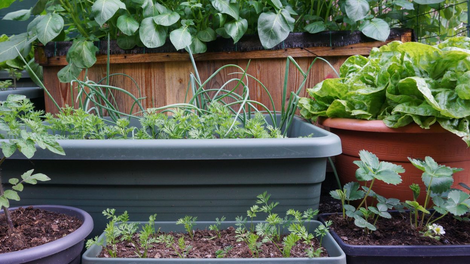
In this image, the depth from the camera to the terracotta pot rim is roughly 0.964 m.
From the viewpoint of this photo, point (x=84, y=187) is 0.923 m away.
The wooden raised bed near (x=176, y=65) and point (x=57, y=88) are 0.420 m apart.
